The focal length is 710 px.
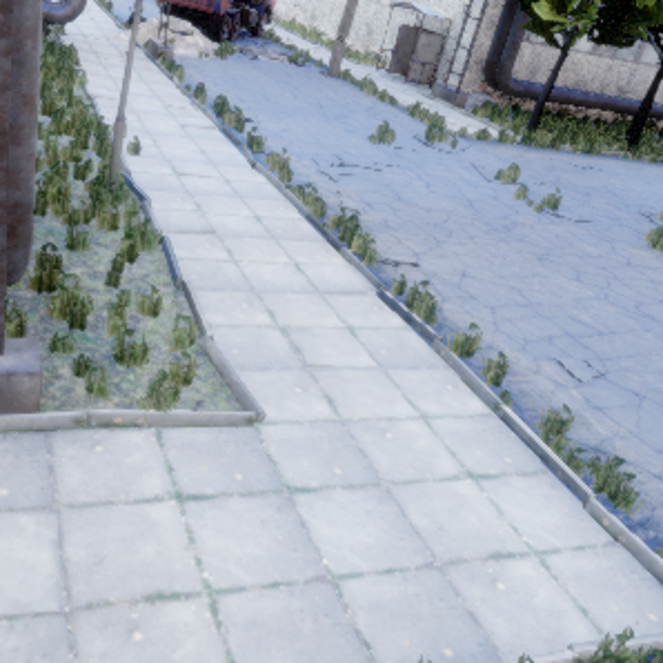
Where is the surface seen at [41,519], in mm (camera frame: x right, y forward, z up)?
(-2260, 5241, -1455)

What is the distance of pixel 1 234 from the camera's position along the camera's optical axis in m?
5.47

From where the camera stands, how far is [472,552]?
6.28 meters

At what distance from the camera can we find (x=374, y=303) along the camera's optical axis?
1050 cm

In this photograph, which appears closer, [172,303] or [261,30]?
[172,303]

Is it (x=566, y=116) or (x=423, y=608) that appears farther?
(x=566, y=116)

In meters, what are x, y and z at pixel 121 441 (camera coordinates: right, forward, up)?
(-1.96, 6.33, -1.01)

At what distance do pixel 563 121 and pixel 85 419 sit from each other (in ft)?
90.4

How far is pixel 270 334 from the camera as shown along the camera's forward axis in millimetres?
8867

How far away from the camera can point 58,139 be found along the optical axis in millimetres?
14106

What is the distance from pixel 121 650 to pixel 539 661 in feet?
9.64

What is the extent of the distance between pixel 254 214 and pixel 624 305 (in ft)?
21.6

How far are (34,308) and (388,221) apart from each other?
7.89 meters

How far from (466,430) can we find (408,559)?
7.67 feet

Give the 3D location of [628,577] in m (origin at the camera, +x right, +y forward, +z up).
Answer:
(2.54, 6.54, -2.15)

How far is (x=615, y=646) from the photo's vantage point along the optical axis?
5.45 meters

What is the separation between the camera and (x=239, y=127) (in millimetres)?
17971

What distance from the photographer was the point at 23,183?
571cm

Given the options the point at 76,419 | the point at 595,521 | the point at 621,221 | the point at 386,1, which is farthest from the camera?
the point at 386,1

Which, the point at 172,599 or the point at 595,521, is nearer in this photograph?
the point at 172,599

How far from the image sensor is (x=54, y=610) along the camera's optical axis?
181 inches

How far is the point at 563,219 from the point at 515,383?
927 centimetres

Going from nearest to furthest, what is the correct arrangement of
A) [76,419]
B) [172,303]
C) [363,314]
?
1. [76,419]
2. [172,303]
3. [363,314]
